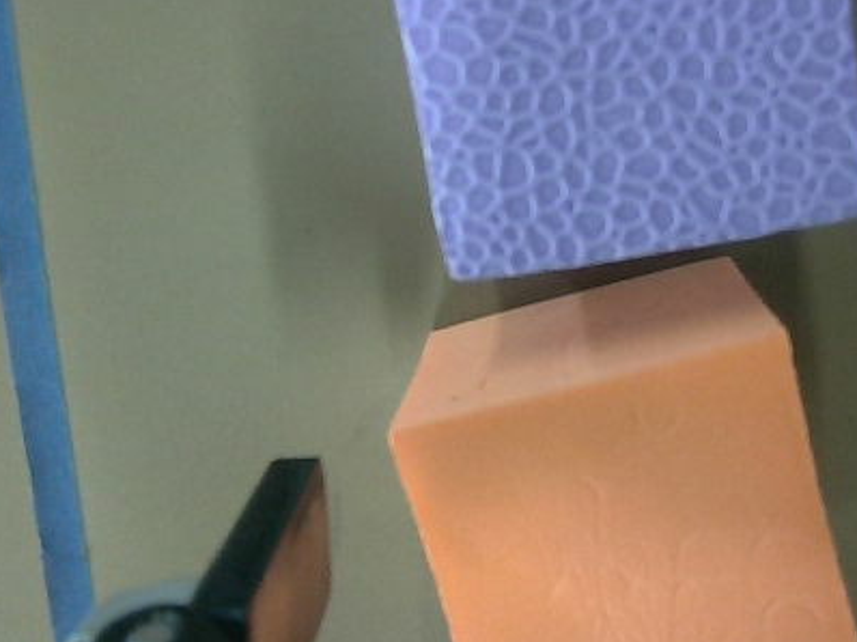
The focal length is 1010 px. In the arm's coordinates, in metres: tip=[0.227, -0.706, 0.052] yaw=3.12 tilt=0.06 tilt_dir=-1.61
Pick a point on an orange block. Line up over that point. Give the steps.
Orange block: at (603, 451)
Where the gripper would land: (628, 476)
Gap right in the image ≈ -0.004 m
Gap up in the image ≈ 0.009 m
Image right, in the arm's axes = (cos(yaw), sin(yaw)) = (cos(3.12), sin(3.12)) = (-1.000, 0.022)
Image up, in the arm's axes = (-sin(yaw), cos(yaw)) = (-0.022, -1.000)
Move = gap right × image right + gap up × image up = -0.004 × (-1.000, 0.022) + 0.009 × (-0.022, -1.000) = (0.004, -0.009) m
Goal = tip + move = (0.227, -0.706) + (0.004, -0.009) = (0.231, -0.715) m
Distance to move = √(0.004² + (-0.009)²) = 0.010 m
Lined up before moving (within 0.02 m)? 0.010 < 0.02, so yes
